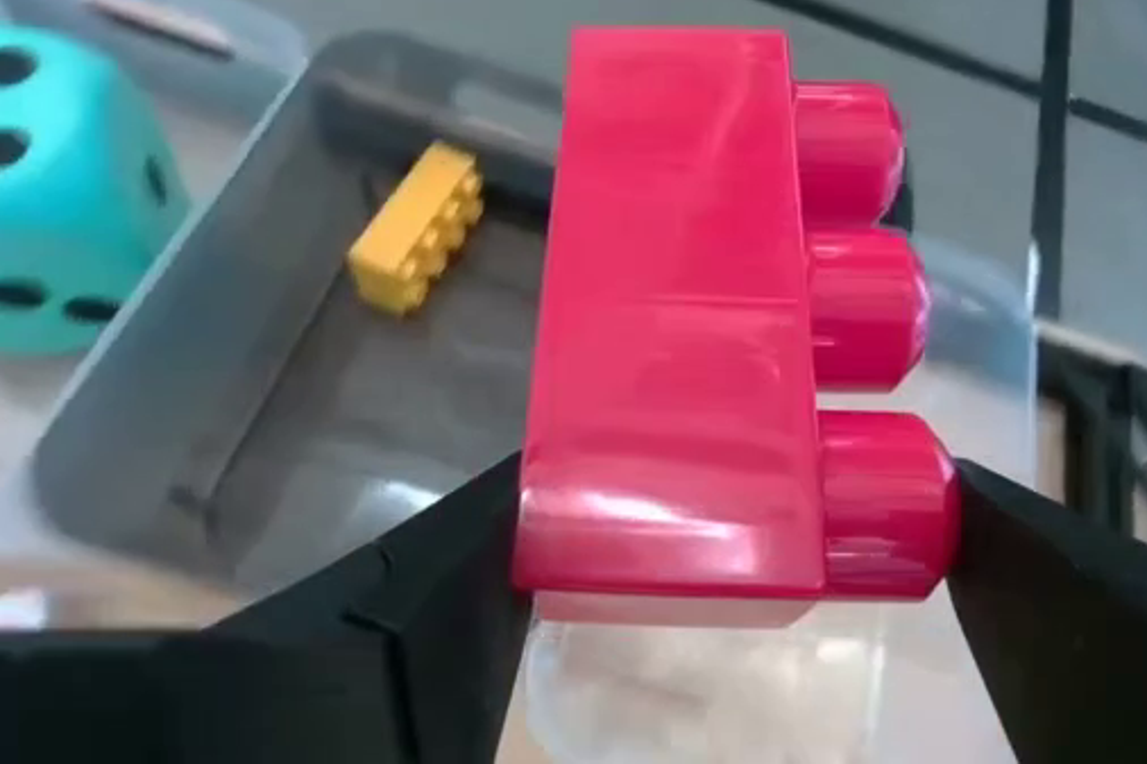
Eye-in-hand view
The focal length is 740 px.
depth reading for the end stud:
9.3 centimetres
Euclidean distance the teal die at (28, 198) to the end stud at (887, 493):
25.3 centimetres
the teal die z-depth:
21.2 centimetres
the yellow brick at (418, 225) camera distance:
28.7 centimetres
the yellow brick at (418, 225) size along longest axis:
7.5 centimetres
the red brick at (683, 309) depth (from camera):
10.0 centimetres
